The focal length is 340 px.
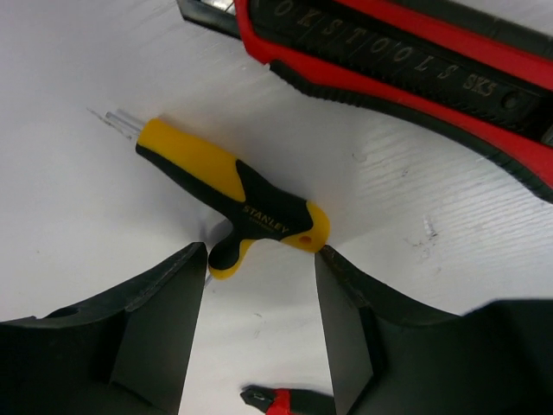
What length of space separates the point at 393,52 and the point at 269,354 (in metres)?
0.171

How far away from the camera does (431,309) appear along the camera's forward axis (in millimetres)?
79

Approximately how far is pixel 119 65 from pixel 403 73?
3.42 inches

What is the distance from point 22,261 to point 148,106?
0.112m

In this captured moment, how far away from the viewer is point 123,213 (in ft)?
0.470

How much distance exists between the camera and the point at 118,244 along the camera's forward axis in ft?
0.504

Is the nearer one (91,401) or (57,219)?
(91,401)

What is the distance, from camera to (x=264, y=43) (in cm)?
8.8

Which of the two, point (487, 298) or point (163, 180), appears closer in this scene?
point (163, 180)

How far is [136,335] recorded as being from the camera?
77 mm

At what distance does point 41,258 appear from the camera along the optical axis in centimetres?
16.2

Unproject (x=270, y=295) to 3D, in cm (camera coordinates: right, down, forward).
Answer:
(-0.2, 4.1, 16.8)

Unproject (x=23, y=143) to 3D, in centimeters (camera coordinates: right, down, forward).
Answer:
(-9.4, -2.6, 12.6)

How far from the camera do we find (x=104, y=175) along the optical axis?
0.132 metres

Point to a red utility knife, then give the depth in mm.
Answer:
[406, 60], 89 mm

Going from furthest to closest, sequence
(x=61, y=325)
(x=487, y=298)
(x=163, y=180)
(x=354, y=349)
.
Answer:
(x=487, y=298) → (x=163, y=180) → (x=354, y=349) → (x=61, y=325)

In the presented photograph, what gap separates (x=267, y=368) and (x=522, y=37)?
199mm

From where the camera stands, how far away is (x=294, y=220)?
12.4cm
